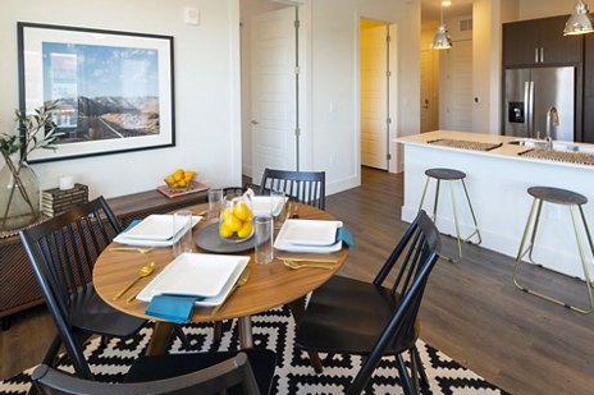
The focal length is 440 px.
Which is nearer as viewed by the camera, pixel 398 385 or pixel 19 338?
pixel 398 385

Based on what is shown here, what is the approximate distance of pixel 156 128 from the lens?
3.72m

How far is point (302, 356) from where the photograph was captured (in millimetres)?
2296

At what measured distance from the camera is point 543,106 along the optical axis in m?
5.83

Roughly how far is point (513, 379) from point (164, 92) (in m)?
3.21

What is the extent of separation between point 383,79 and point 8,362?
5.66m

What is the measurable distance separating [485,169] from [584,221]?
3.19 ft

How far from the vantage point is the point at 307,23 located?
16.2 feet

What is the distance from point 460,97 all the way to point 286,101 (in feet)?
15.7

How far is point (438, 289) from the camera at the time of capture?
9.82 feet

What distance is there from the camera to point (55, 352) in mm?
1899

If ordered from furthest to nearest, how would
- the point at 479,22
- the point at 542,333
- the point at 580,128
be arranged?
1. the point at 479,22
2. the point at 580,128
3. the point at 542,333

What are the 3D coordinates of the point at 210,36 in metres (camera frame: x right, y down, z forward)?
(-0.76, -1.43, 3.93)

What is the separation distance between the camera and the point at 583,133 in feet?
18.3

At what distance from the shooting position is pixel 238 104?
4197 millimetres

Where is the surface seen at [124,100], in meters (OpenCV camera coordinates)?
(-1.33, -0.76, 3.49)

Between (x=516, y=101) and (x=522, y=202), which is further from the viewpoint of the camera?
(x=516, y=101)

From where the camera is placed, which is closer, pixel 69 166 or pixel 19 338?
pixel 19 338

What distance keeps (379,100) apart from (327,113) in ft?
5.40

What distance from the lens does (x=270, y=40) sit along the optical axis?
549 centimetres

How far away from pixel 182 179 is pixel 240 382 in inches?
112

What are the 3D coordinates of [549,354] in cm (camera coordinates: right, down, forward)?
(132, 82, 222)

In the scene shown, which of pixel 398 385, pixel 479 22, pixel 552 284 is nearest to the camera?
pixel 398 385
